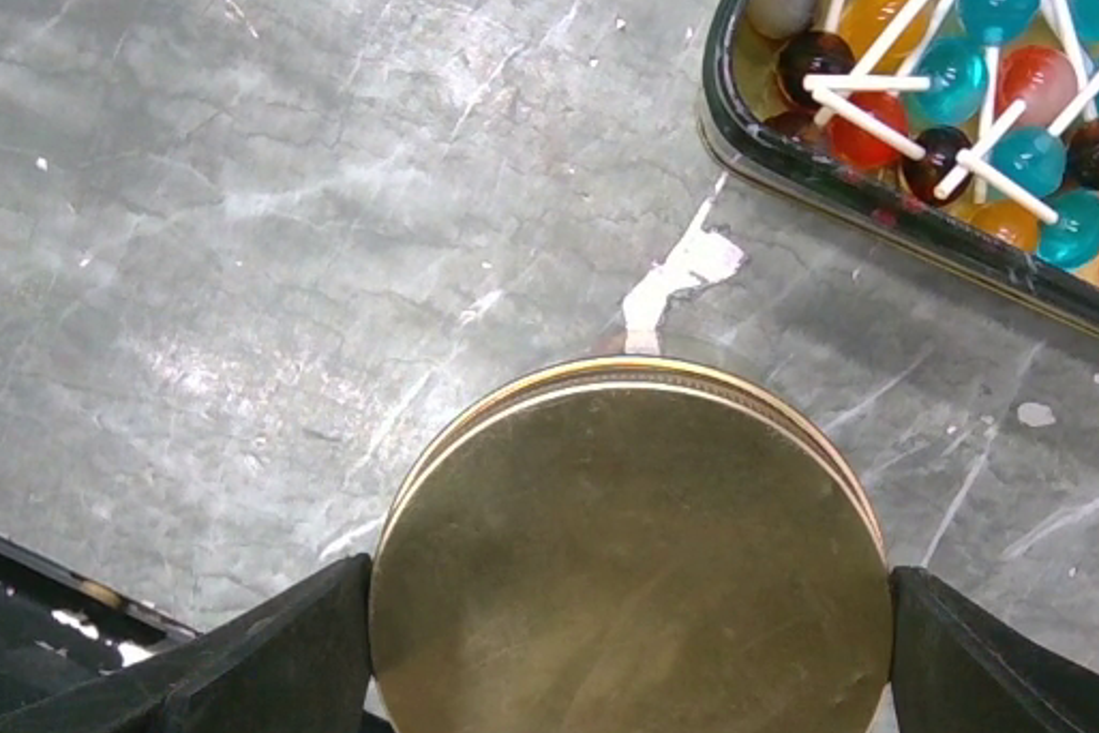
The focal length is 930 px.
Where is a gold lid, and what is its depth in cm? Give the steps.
Position in the image: (628, 607)
Edges: (371, 612), (890, 612)
Size in pixels = 890 - 371 = 519 px
Physical size ≈ 7.9 cm
Depth = focal length × physical size / size in pixels = 930 × 7.9 / 519 = 14.2 cm
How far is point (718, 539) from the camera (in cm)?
13.7
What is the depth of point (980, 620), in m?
0.126
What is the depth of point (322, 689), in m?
0.129
